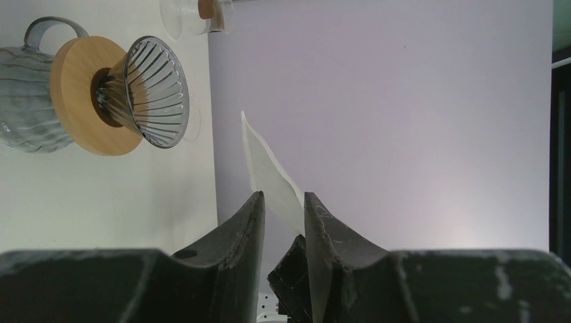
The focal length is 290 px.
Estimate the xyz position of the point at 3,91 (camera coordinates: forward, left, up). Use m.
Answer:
(0.261, 0.258, 0.064)

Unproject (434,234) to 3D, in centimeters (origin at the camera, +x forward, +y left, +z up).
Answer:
(82.5, -42.3, -20.7)

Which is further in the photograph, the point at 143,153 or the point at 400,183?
the point at 400,183

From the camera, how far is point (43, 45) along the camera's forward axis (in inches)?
13.20

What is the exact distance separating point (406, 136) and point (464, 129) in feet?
0.507

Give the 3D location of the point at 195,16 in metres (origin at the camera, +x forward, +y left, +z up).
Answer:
(0.603, 0.192, 0.307)

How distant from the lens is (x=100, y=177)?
415 millimetres

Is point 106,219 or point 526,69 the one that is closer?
point 106,219

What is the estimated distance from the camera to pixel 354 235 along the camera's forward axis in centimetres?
8.9

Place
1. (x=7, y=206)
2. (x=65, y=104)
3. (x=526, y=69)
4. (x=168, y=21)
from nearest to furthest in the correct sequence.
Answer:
(x=65, y=104) → (x=7, y=206) → (x=168, y=21) → (x=526, y=69)

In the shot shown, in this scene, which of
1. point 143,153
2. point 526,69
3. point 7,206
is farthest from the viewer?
point 526,69

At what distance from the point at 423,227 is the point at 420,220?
2.4 cm

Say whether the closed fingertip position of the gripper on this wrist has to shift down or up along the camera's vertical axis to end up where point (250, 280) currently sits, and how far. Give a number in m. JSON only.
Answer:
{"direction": "down", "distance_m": 0.017}

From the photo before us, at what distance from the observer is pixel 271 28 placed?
854 millimetres

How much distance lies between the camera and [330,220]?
3.96 inches

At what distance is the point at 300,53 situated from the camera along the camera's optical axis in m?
0.847

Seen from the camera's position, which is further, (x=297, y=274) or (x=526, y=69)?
(x=526, y=69)

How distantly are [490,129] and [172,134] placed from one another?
0.830 meters

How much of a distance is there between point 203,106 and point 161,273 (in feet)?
2.582

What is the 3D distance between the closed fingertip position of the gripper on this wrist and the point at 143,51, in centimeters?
23.3

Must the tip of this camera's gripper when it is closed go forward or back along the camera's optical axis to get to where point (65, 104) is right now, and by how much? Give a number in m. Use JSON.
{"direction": "forward", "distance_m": 0.095}

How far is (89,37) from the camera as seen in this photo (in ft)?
0.890

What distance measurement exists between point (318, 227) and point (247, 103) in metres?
0.819

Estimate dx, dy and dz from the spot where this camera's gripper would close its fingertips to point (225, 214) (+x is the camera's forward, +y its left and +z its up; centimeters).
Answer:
(76.0, 19.3, -14.5)

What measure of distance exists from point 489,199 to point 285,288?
776 millimetres

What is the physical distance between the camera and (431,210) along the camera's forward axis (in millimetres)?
822

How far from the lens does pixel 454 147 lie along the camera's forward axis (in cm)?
80.2
